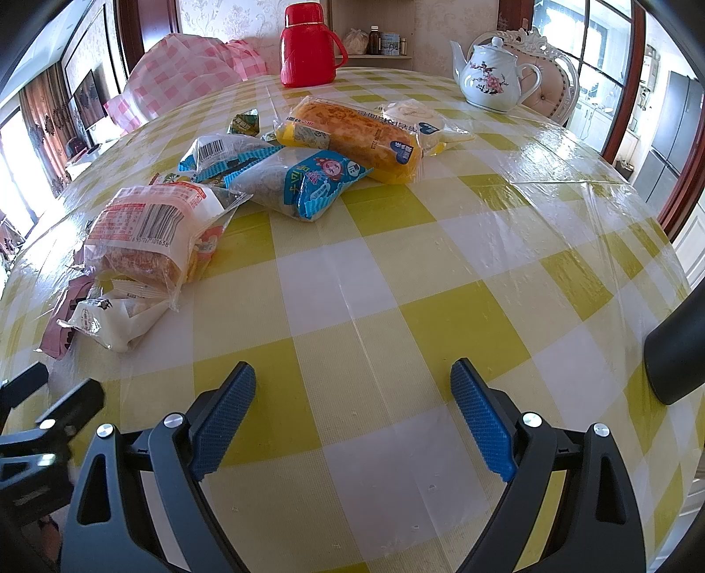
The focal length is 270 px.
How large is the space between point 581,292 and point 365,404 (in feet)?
0.540

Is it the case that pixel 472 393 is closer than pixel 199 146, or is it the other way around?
pixel 472 393

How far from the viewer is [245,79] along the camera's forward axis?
899 millimetres

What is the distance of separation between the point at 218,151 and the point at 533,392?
10.84 inches

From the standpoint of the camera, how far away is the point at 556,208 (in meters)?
0.199

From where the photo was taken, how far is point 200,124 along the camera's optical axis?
0.378 metres

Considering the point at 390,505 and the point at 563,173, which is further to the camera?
the point at 563,173

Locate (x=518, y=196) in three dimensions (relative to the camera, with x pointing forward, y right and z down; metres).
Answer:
(0.205, 0.152, -0.089)

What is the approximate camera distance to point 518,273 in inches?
5.95

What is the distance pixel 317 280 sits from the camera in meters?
0.150

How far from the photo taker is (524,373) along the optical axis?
0.112 m

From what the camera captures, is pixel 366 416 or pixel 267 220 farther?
pixel 267 220

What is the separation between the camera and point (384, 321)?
0.134 meters

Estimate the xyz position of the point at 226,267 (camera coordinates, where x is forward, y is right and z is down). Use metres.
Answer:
(0.158, -0.080, -0.016)

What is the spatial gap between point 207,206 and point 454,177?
0.667ft

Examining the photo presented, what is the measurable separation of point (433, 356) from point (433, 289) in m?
0.040

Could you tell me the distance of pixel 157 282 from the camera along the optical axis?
125 millimetres

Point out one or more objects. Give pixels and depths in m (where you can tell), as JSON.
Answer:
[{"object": "yellow-and-white checked plastic tablecloth", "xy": [397, 265], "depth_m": 0.156}, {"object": "red plastic thermos jug", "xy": [309, 44]}, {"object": "white floral porcelain teapot", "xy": [494, 75]}, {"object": "yellow-ended bread loaf packet", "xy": [353, 132], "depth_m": 0.177}]
